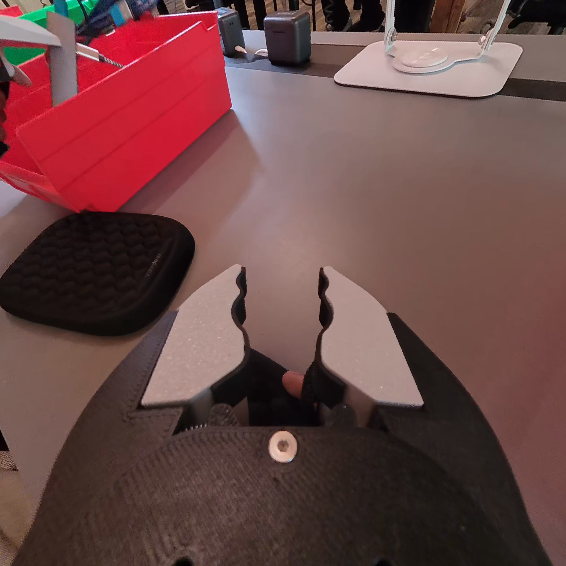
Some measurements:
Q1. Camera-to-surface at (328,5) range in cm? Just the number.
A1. 160.1

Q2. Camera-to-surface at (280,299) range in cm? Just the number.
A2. 19.2

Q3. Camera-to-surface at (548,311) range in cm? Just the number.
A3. 15.7

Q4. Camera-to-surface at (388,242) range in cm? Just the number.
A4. 20.5

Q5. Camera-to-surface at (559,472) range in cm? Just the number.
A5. 11.8

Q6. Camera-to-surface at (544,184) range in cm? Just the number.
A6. 21.0

